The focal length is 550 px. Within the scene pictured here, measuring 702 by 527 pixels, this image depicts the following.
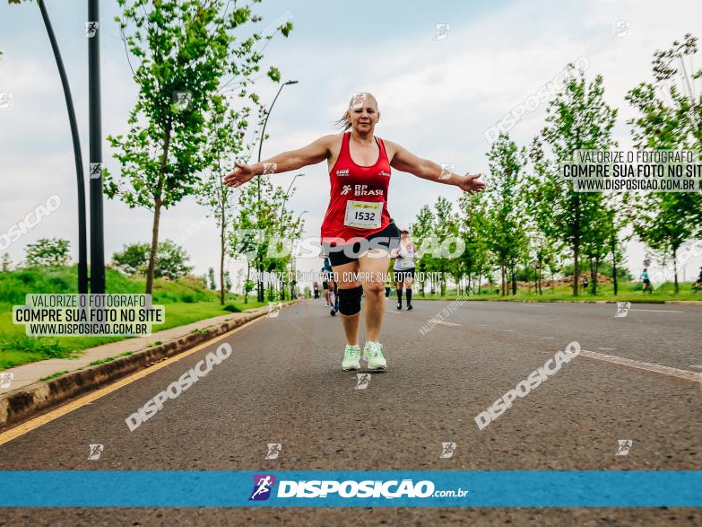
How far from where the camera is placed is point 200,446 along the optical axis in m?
2.89

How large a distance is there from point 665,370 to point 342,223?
297 centimetres

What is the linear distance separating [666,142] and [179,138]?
21.0 m

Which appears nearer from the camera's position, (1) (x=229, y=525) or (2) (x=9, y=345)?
(1) (x=229, y=525)

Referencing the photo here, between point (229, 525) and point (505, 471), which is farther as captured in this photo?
point (505, 471)

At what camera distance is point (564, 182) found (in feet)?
101

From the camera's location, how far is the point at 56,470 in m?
2.60

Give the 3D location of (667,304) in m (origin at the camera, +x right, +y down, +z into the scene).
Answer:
(10.93, 1.42, 18.80)

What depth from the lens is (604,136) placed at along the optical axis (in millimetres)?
30561

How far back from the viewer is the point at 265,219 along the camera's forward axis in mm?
30201

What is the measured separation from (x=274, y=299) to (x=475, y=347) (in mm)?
41218

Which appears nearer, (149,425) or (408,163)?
(149,425)

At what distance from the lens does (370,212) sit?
16.7 ft

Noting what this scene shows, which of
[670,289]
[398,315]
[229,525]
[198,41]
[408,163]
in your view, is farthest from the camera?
[670,289]

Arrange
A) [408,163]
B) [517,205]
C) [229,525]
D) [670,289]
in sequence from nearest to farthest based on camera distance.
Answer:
[229,525] → [408,163] → [517,205] → [670,289]

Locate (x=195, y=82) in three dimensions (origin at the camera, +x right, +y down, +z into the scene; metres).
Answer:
(-3.24, -3.77, 11.46)

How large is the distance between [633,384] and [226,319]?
11.7 m

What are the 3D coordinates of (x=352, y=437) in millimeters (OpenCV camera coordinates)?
(10, 922, 2906)

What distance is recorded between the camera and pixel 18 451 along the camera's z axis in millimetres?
3040

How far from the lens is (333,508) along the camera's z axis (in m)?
2.02

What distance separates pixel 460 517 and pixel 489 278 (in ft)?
217

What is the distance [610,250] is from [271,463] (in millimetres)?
38620

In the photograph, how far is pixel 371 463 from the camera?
8.09 feet
